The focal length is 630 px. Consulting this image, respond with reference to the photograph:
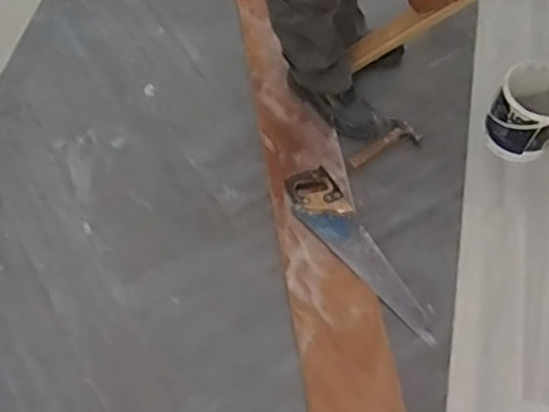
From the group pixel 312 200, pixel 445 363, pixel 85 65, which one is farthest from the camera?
pixel 85 65

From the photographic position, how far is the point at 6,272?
1.451 metres

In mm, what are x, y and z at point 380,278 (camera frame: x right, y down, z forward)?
(240, 165, 1443)

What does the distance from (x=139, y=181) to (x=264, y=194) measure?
1.022ft

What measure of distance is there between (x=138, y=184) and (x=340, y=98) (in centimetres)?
56.0

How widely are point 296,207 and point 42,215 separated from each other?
0.615 meters

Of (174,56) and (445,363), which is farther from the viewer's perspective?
(174,56)

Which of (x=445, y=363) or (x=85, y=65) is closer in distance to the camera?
(x=445, y=363)

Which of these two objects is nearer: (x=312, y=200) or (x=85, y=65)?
(x=312, y=200)

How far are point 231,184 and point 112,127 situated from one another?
356 mm

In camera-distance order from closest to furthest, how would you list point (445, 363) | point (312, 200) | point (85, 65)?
1. point (445, 363)
2. point (312, 200)
3. point (85, 65)

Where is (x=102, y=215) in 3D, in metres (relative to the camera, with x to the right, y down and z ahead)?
(-0.417, 0.023, 1.520)

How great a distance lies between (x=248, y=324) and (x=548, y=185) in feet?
2.672

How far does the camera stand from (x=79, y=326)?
4.604 feet

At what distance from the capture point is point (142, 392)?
1.334 metres

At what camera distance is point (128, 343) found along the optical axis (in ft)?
4.537

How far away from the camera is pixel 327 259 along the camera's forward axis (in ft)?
4.808

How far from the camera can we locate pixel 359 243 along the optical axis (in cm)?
148.8

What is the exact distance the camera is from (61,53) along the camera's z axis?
67.80 inches

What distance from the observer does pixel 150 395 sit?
1.331 meters

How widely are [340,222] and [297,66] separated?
379mm

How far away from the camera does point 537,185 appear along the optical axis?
5.165ft

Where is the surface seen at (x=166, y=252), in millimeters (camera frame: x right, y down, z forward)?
(-252, 109, 1470)
